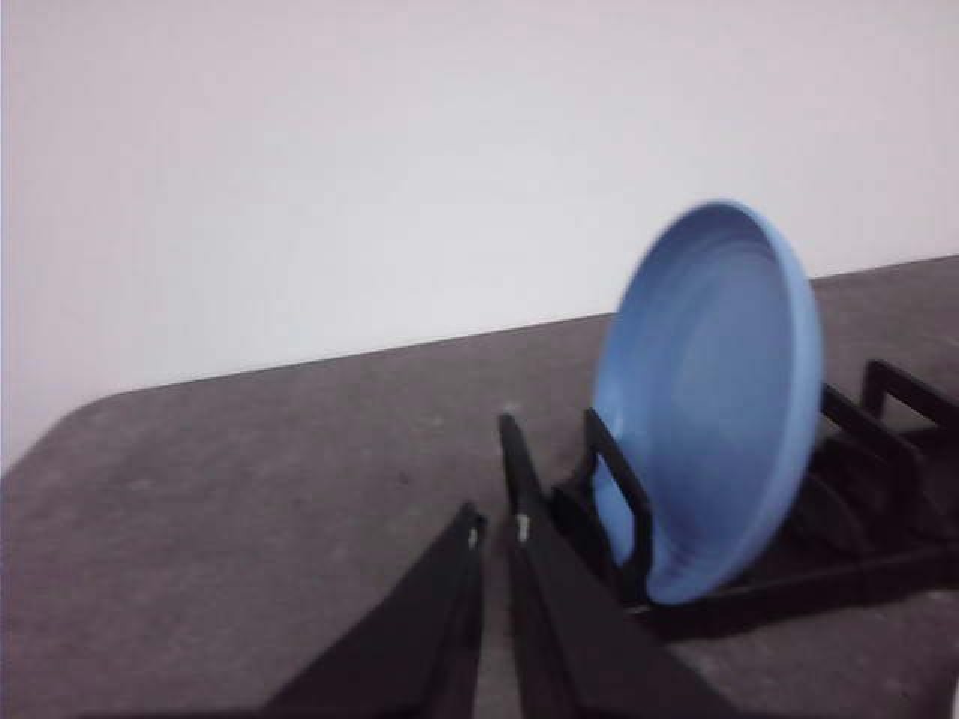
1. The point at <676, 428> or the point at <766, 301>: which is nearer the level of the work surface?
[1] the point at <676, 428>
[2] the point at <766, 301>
1
